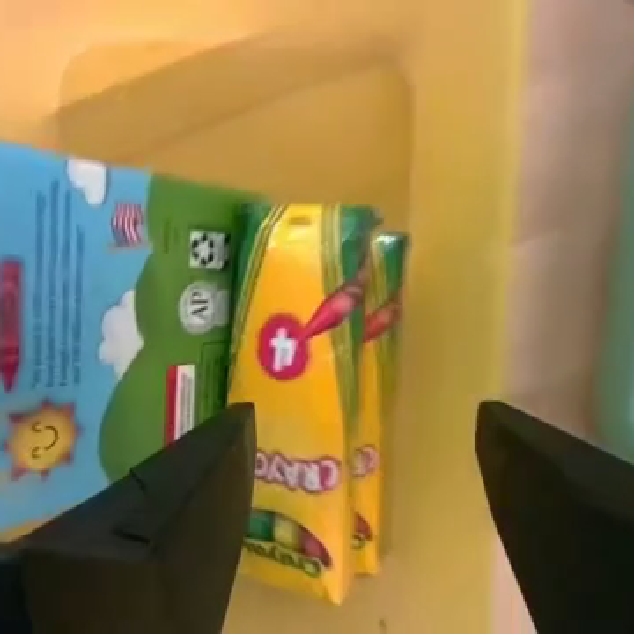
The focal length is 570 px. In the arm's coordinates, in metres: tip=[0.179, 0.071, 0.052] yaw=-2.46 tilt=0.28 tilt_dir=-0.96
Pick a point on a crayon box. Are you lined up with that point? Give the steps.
Crayon box: pixel (312, 397)
Spot straight below the gripper: (361, 398)
Offset right in the image ≈ -0.011 m
Offset up in the image ≈ 0.000 m
Image right, in the arm's axes = (cos(yaw), sin(yaw)) = (cos(-2.46), sin(-2.46)) = (-0.777, -0.630)
Image up, in the arm's axes = (-sin(yaw), cos(yaw)) = (0.630, -0.777)
Move = offset right × image right + offset up × image up = -0.011 × (-0.777, -0.630) + 0.000 × (0.630, -0.777) = (0.009, 0.007) m
Target = tip + move = (0.179, 0.071) + (0.009, 0.007) = (0.188, 0.078) m
Length of the move = √(0.009² + 0.007²) = 0.011 m
Lined up (within 0.02 m)? 0.011 < 0.02, so yes
